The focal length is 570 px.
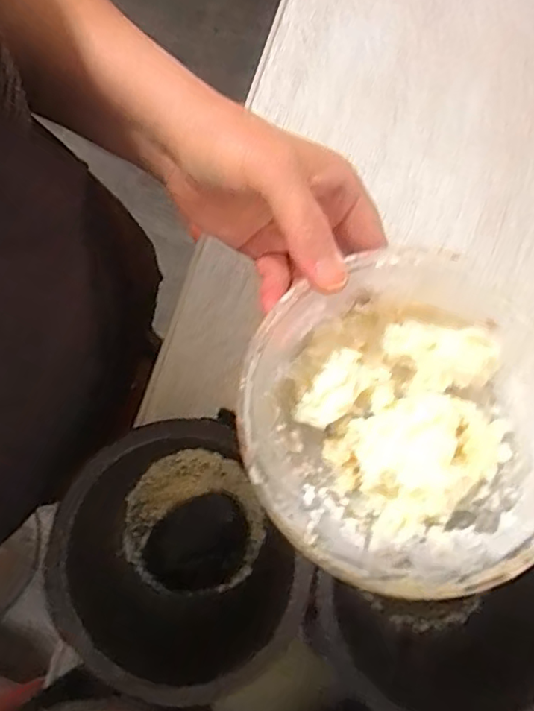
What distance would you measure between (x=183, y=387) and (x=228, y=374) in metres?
0.034

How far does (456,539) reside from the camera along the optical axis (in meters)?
0.270

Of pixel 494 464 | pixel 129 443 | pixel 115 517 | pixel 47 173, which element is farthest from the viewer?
pixel 115 517

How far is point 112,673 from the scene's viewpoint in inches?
12.89

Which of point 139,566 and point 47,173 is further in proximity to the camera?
point 139,566

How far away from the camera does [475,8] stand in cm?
43.8

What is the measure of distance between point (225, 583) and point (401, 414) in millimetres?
190

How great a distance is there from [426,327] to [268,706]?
0.298m

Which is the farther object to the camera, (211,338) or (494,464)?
(211,338)

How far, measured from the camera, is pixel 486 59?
439 mm

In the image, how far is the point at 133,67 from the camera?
27.6 centimetres

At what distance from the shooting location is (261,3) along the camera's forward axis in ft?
4.860

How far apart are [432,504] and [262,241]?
0.517 ft

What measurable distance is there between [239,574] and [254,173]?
0.899 feet

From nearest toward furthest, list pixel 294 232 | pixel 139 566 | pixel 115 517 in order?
pixel 294 232 → pixel 139 566 → pixel 115 517

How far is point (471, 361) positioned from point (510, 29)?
12.58 inches

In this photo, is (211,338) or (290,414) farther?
(211,338)

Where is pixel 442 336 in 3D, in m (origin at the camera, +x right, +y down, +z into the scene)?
(0.085, -0.010, 0.285)

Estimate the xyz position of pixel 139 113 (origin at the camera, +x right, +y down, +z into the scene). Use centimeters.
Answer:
(-6.6, -12.5, 28.1)

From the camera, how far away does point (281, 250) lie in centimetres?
31.5

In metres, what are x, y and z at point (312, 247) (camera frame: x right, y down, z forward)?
(0.020, -0.048, 0.250)

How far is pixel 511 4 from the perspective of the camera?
440 millimetres

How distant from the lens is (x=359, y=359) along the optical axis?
0.298 meters
